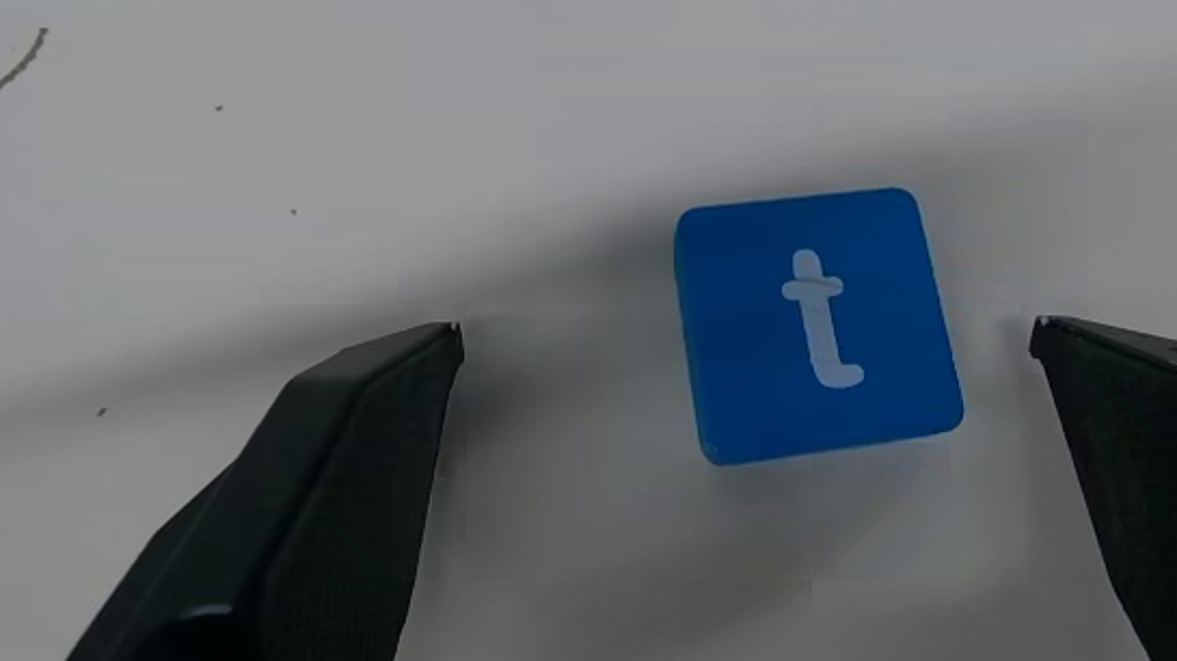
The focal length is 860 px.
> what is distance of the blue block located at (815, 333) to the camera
11.4 centimetres
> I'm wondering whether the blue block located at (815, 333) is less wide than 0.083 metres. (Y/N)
Y
